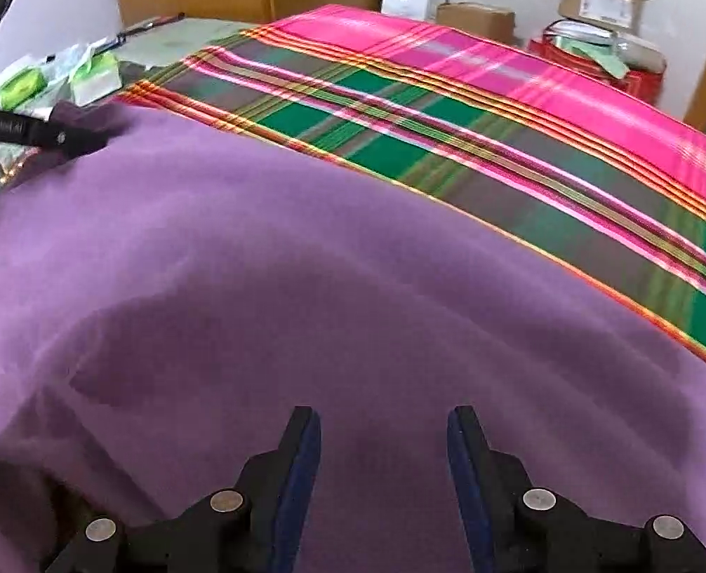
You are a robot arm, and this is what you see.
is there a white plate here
No
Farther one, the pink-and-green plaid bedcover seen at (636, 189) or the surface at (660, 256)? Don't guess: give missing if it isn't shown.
pink-and-green plaid bedcover seen at (636, 189)
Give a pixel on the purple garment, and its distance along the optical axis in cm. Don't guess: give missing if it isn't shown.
(391, 315), 15.8 cm
